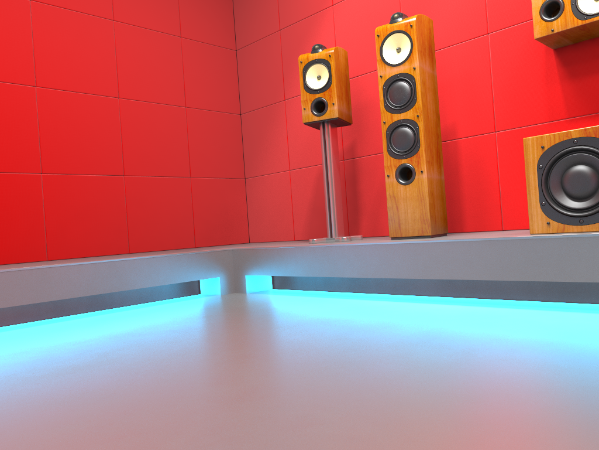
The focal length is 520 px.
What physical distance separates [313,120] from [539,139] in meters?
1.19

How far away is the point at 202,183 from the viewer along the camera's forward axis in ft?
12.3

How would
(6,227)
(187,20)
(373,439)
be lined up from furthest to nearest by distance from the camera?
(187,20), (6,227), (373,439)

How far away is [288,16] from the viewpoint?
3.63 m

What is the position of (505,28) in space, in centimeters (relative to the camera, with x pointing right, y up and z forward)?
(102, 97, 257)

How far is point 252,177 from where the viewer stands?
13.0ft

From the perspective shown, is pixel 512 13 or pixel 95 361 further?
pixel 512 13

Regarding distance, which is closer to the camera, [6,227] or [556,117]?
[556,117]

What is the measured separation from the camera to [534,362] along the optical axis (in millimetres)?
1150

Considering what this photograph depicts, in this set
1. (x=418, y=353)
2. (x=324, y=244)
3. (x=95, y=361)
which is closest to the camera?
(x=418, y=353)

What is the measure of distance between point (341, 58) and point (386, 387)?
213 centimetres

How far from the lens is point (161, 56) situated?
11.7 ft

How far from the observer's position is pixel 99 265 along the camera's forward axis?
2365 mm

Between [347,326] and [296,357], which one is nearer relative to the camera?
[296,357]

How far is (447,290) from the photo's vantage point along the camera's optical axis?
86.7 inches

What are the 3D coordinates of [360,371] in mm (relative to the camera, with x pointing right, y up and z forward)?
(137, -331, 1172)

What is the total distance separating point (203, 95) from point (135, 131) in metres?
0.64

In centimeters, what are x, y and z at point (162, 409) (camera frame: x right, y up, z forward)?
(-26, -36, 101)

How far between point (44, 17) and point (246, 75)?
1.44 meters

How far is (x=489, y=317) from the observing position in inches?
66.8

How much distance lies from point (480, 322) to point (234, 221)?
2567 mm

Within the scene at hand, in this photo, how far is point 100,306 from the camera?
2562 millimetres

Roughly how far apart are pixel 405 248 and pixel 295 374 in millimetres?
1045
